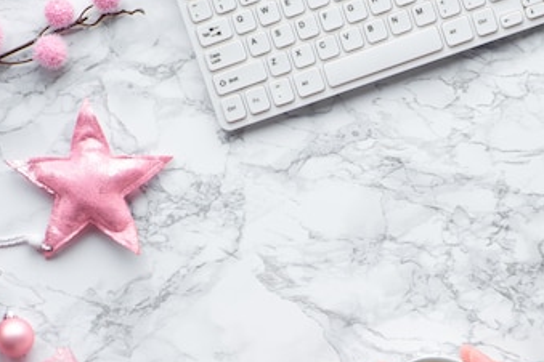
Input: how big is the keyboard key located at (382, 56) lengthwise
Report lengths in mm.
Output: 88 mm
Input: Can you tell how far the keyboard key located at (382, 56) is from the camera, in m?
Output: 1.15 m
